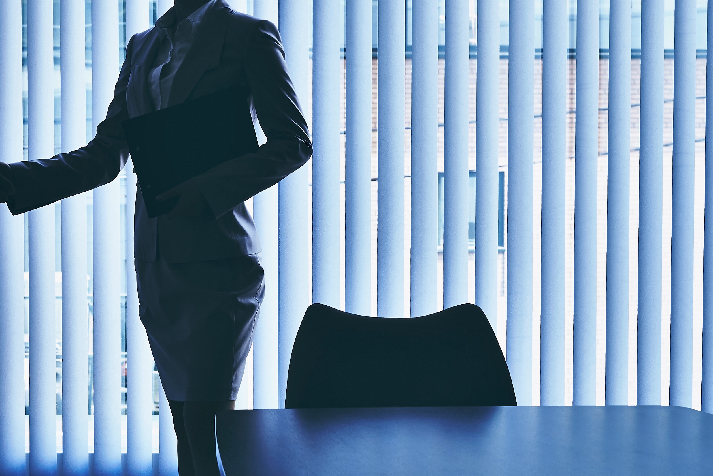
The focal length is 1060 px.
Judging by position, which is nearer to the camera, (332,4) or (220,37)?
(220,37)

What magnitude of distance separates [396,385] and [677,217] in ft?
4.60

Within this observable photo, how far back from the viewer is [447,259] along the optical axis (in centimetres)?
328

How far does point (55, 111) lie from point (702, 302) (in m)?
2.08

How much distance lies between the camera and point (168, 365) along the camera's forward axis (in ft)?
8.42

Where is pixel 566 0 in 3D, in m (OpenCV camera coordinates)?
(0.64, -0.72, 3.33)

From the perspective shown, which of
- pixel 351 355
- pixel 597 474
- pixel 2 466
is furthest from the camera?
pixel 2 466

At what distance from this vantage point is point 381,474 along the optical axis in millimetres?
1449

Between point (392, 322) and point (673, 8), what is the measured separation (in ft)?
5.27

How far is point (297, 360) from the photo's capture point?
2331 mm

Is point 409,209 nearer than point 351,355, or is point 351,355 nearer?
point 351,355

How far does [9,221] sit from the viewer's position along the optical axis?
312cm

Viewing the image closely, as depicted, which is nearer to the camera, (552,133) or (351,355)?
(351,355)

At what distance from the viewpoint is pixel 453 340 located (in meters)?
2.42

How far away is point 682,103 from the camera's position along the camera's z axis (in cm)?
337

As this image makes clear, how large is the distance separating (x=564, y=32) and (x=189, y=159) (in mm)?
1398

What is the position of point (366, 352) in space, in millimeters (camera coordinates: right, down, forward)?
(22, 259, 2368)

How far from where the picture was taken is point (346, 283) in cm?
324

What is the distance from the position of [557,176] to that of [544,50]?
39 centimetres

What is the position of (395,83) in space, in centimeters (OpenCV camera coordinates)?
(12, -46, 326)

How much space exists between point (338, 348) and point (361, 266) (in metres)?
0.90

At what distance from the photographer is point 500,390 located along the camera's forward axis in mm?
2370

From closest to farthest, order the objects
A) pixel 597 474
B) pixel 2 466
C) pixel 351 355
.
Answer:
pixel 597 474 → pixel 351 355 → pixel 2 466
